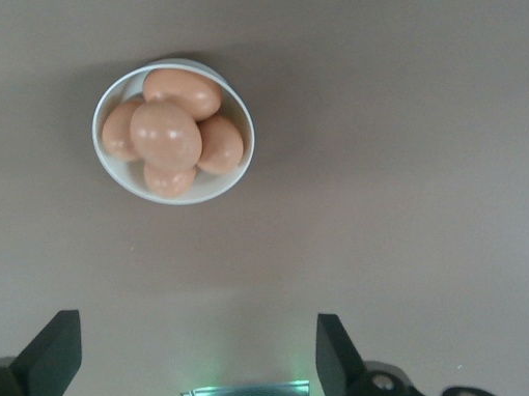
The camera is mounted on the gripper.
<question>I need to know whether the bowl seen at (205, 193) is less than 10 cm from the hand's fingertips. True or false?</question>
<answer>False</answer>
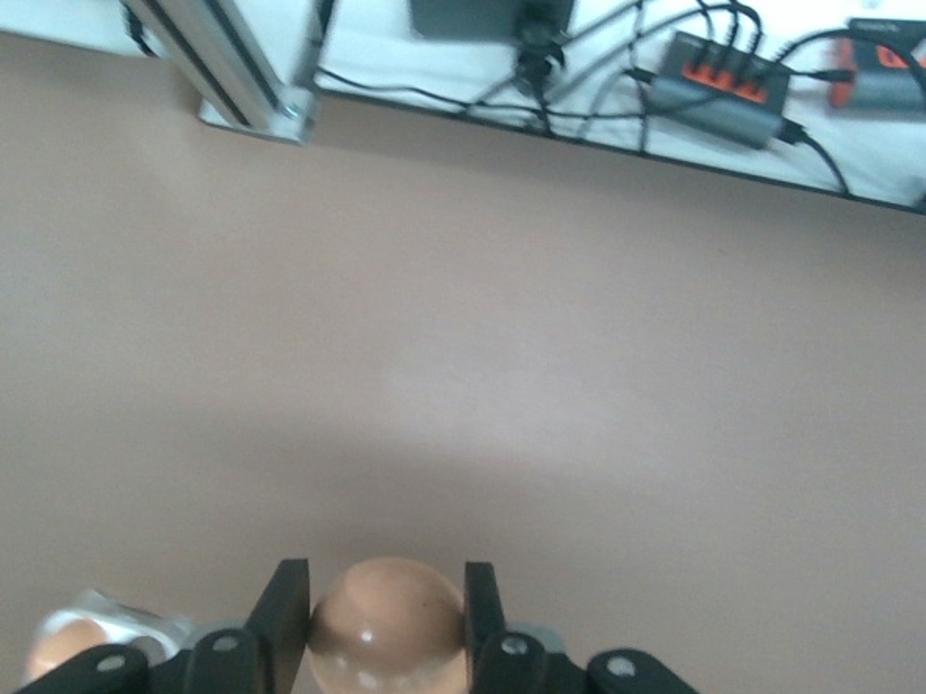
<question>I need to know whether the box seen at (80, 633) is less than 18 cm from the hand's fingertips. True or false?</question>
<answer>False</answer>
